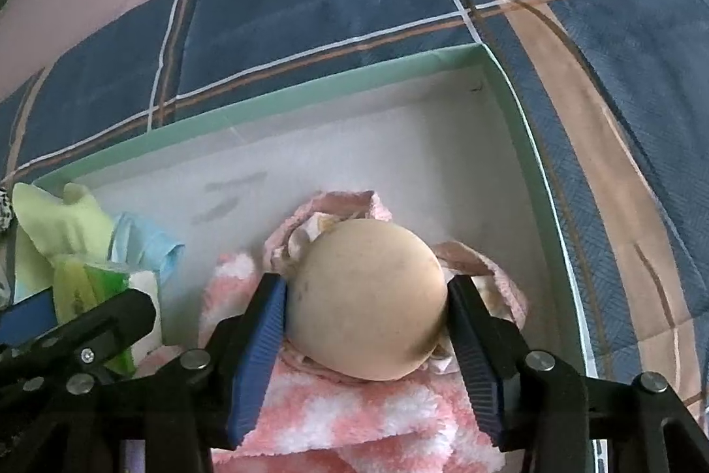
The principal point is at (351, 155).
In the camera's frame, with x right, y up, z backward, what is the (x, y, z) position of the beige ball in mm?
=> (3, -31, -108)
